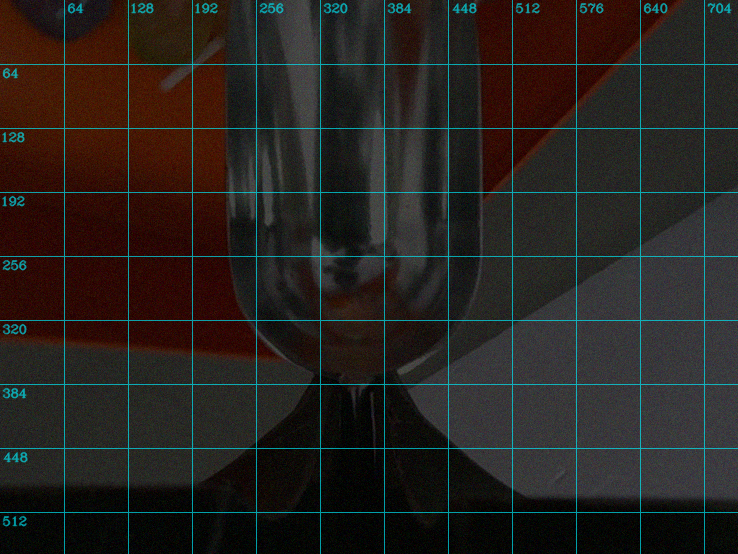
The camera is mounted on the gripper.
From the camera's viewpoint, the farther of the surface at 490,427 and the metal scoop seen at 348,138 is the surface at 490,427.
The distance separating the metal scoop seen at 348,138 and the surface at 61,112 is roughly 8.4 centimeters.
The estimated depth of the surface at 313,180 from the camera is 12.7 centimeters.
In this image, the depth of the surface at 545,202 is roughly 33.1 centimeters.
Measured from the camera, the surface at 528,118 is 17.7 centimeters away.
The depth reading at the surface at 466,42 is 12.7 centimeters.
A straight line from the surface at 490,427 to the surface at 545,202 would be 20.7 centimeters long.
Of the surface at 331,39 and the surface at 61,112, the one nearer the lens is the surface at 331,39.
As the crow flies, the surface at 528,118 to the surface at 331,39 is 8.0 centimeters.
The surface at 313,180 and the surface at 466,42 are 4.5 centimeters apart.
